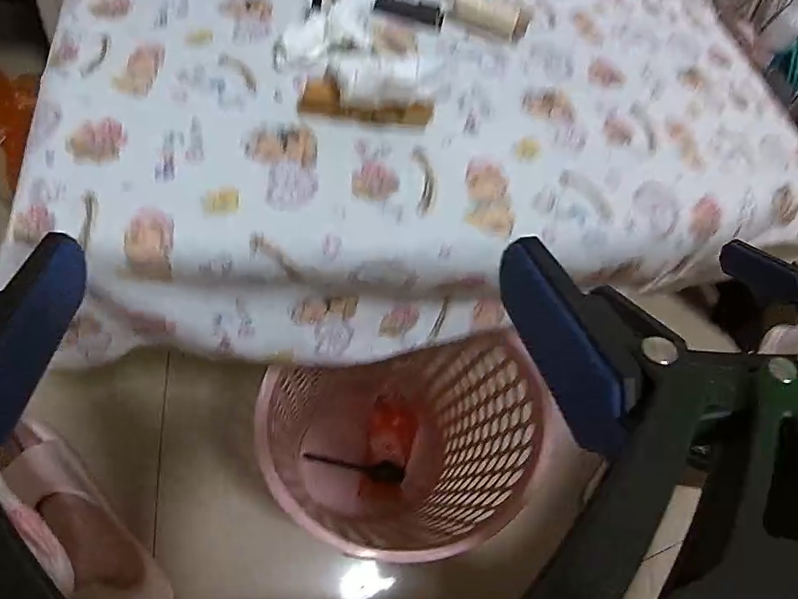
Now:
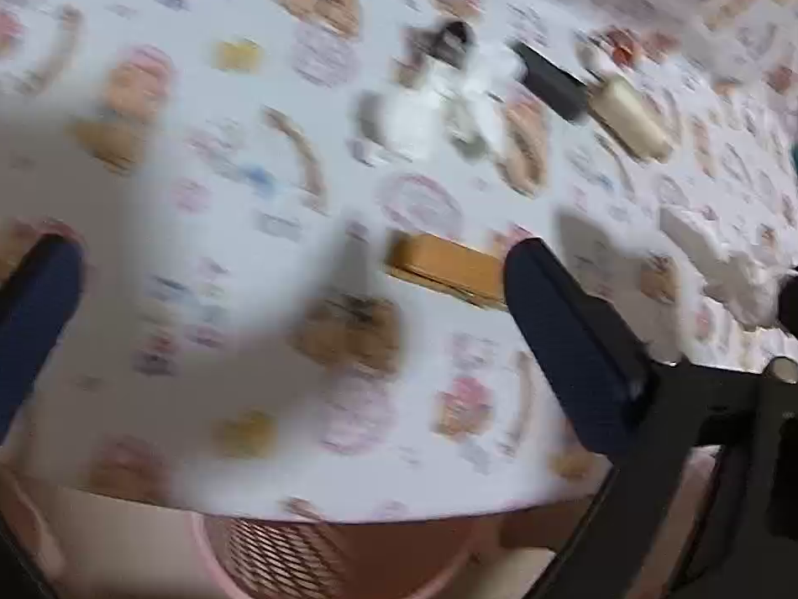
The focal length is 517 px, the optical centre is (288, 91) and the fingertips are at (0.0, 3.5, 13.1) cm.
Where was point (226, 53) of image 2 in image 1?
[193, 38]
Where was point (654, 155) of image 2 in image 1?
[515, 33]
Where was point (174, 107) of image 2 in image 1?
[166, 65]
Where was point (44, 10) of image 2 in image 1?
[87, 39]
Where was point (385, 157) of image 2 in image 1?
[289, 60]
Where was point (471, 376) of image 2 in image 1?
[374, 163]
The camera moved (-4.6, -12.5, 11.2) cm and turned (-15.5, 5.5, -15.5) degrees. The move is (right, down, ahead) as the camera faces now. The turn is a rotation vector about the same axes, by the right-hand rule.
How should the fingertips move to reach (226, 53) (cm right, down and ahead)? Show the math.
In image 1: (193, 38)
Lens distortion: small
With the camera's turn undone = (193, 38) rotated by (15.5, -5.5, 15.5) degrees = (171, -146)
Disparity in y = -146 − 53 = -199 px
Pixels from centre = -146 − 91 = -237 px
Depth = (focal length × move down − pixels from centre × move ahead) / disparity = (517 × (-12.5) − (-237) × 11.2) / (-199) = (-6462.5 − (-2654.4)) / (-199) = -3808.1 / (-199) = 19.1 cm
Right of the camera = (x − centre x) × depth / focal length = (226 − 288) × 19.1 / 517 = -2.3 cm
Down from the camera = (y − centre y) × depth / focal length = (53 − 91) × 19.1 / 517 = -1.4 cm
Offset = (right, down, depth) − fingertips = (-2.3, -1.4, 19.1) − (0.0, 3.5, 13.1) = (-2.3, -4.9, 6.0) cm
Between the fingers? no
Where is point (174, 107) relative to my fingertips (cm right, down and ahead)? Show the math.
In image 1: (166, 65)
Lens distortion: small
With the camera's turn undone = (166, 65) rotated by (15.5, -5.5, 15.5) degrees = (136, -125)
Disparity in y = -125 − 107 = -232 px
Pixels from centre = -125 − 91 = -216 px
Depth = (focal length × move down − pixels from centre × move ahead) / disparity = (517 × (-12.5) − (-216) × 11.2) / (-232) = (-6462.5 − (-2419.2)) / (-232) = -4043.3 / (-232) = 17.4 cm
Right of the camera = (x − centre x) × depth / focal length = (174 − 288) × 17.4 / 517 = -3.8 cm
Down from the camera = (y − centre y) × depth / focal length = (107 − 91) × 17.4 / 517 = 0.5 cm
Offset = (right, down, depth) − fingertips = (-3.8, 0.5, 17.4) − (0.0, 3.5, 13.1) = (-3.8, -3.0, 4.3) cm
Between the fingers? no
